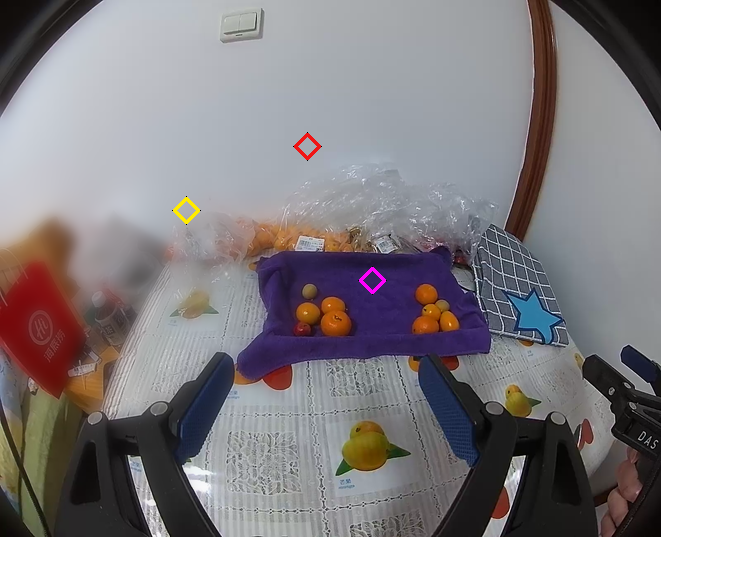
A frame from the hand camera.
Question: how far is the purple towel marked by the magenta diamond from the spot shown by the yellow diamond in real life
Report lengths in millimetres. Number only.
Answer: 477

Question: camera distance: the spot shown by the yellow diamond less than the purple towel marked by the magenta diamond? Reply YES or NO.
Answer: NO

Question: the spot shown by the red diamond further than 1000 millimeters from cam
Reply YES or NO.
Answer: NO

